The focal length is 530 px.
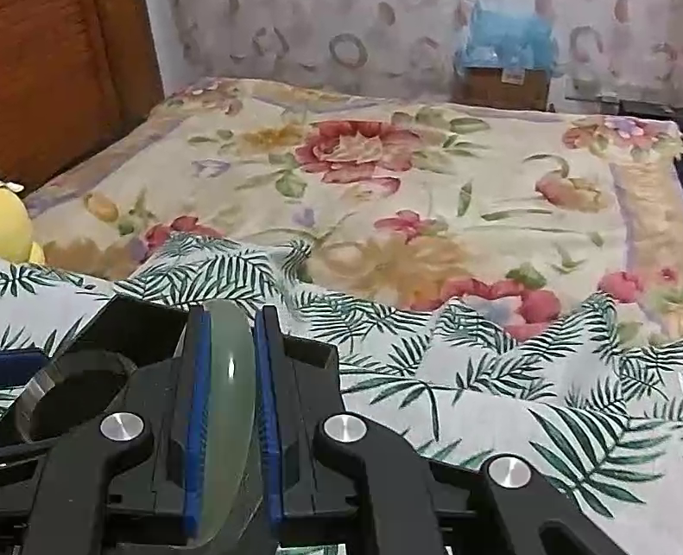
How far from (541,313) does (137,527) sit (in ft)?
2.273

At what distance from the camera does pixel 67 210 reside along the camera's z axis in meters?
0.861

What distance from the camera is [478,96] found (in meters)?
1.689

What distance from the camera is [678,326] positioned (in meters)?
0.645

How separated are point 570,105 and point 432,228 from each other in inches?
51.51

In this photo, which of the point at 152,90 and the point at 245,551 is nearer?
the point at 245,551

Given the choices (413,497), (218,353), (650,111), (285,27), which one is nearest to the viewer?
(413,497)

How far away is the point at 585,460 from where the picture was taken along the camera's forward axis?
23.6cm

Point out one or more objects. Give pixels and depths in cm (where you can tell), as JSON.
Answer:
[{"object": "box", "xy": [139, 318], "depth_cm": 26.9}, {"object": "pale green jade bangle", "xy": [231, 440]}]

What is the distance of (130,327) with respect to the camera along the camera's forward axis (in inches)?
10.69

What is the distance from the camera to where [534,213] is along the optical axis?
90.6 cm

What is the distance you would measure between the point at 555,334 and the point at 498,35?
150.2 centimetres

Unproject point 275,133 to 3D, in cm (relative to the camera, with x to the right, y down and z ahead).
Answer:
(-15.2, -33.5, 120.5)

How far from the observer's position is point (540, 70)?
5.346 feet

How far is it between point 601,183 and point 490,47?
3.238 feet

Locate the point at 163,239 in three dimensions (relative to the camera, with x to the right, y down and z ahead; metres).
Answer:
(-0.306, -0.062, 0.883)

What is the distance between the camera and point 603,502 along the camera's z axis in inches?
8.60

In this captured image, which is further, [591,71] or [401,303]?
[591,71]
